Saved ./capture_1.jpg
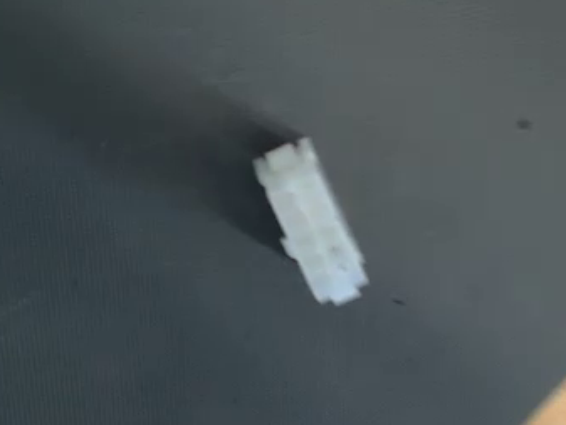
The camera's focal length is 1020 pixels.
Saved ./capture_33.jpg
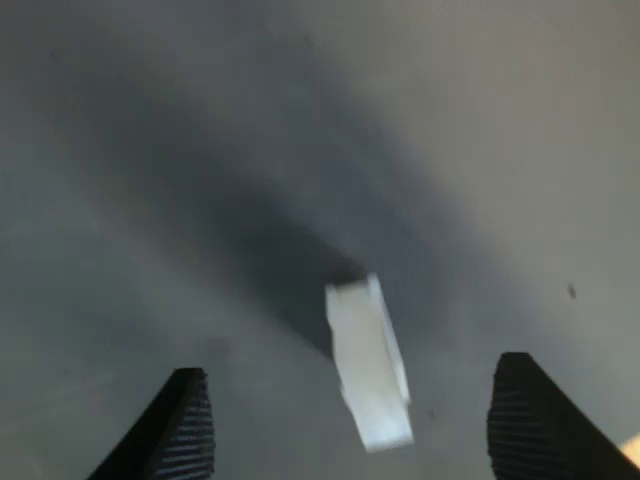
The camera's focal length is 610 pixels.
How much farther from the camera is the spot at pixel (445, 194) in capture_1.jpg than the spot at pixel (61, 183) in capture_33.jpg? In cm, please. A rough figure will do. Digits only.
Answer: 8
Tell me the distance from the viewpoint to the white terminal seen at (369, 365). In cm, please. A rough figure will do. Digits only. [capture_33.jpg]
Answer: 12
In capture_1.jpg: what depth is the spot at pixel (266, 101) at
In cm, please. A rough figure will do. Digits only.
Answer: 20
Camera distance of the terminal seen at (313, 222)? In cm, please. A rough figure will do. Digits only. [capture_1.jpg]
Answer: 18
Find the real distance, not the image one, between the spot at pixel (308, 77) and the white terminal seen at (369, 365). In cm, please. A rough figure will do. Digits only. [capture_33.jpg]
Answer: 6
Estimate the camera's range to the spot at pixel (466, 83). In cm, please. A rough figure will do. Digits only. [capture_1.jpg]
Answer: 20
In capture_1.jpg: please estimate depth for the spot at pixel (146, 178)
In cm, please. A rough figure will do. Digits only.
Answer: 20
